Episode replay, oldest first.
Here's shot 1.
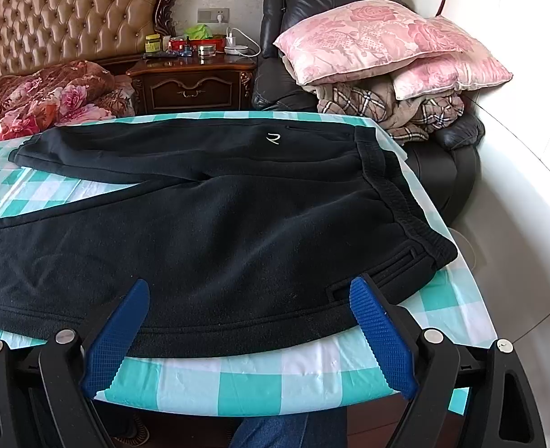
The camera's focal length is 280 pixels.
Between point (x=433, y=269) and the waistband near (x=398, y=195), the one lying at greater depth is the waistband near (x=398, y=195).
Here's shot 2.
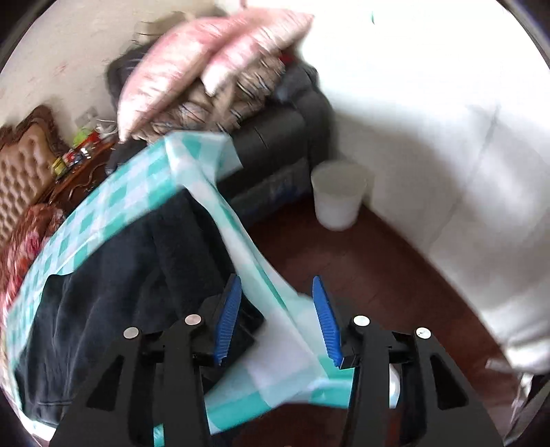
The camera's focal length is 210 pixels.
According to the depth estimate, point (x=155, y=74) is 44.3 cm from the camera.
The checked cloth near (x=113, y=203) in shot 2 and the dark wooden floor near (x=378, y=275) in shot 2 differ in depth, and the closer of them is the checked cloth.
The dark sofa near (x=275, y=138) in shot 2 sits 68.6 cm from the camera.
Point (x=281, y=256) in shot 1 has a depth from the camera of 28.3 cm.
